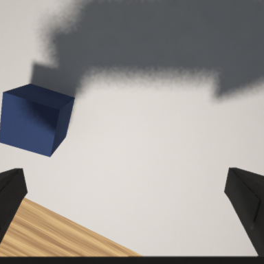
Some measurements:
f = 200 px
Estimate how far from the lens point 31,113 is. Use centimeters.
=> 13.7 cm
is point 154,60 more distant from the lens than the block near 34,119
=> yes
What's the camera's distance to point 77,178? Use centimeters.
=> 20.2 cm
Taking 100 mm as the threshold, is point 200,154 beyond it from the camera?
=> yes
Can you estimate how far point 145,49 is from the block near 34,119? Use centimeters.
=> 9.8 cm
